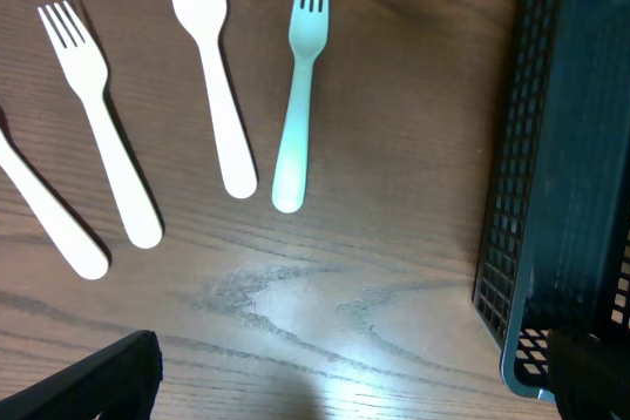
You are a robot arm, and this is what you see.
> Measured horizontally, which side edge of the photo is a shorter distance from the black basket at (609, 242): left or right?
right
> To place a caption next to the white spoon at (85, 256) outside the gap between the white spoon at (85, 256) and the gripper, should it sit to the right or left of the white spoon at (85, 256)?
left
